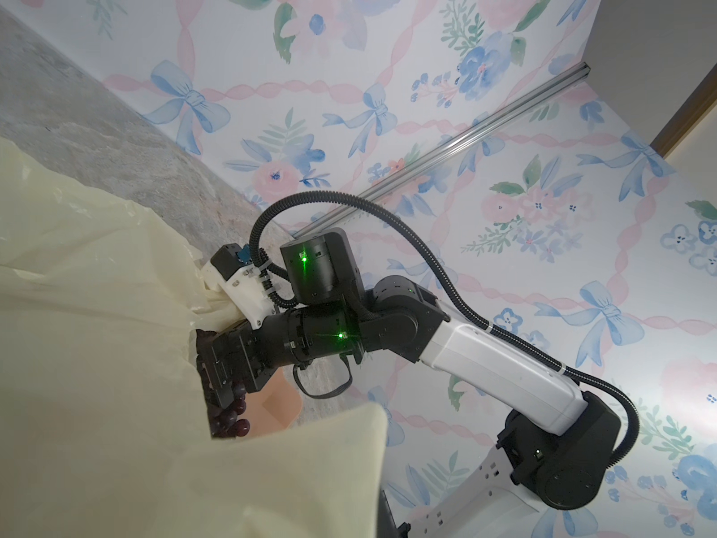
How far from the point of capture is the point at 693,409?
61.1cm

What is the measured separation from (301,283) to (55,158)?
0.32 m

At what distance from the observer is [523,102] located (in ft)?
2.91

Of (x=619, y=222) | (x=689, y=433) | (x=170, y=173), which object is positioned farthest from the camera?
(x=619, y=222)

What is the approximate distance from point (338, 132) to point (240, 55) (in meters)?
0.27

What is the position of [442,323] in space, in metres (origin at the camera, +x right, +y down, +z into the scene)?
(0.083, 0.051, 0.300)

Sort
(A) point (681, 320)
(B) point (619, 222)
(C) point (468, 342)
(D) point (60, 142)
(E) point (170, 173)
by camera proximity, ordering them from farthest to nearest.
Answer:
1. (B) point (619, 222)
2. (A) point (681, 320)
3. (E) point (170, 173)
4. (D) point (60, 142)
5. (C) point (468, 342)

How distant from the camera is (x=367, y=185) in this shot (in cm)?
95.7

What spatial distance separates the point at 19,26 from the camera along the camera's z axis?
1.195 feet

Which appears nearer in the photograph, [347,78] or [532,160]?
[347,78]

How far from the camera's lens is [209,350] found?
0.31 m

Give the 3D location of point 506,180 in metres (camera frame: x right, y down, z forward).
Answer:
(0.417, -0.234, 0.869)

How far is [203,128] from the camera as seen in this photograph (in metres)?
0.60

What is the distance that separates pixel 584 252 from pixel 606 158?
24.7 cm

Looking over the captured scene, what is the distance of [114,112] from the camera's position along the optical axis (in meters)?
0.45

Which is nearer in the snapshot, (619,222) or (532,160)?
(619,222)

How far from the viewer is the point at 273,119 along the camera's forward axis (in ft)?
2.13

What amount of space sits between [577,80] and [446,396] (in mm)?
889

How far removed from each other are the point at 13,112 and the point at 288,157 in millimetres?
488

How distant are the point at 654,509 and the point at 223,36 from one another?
1142mm

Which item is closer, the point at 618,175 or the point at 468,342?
the point at 468,342

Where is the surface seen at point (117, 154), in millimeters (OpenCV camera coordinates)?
(-343, -152, 421)

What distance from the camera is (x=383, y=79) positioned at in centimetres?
67.9
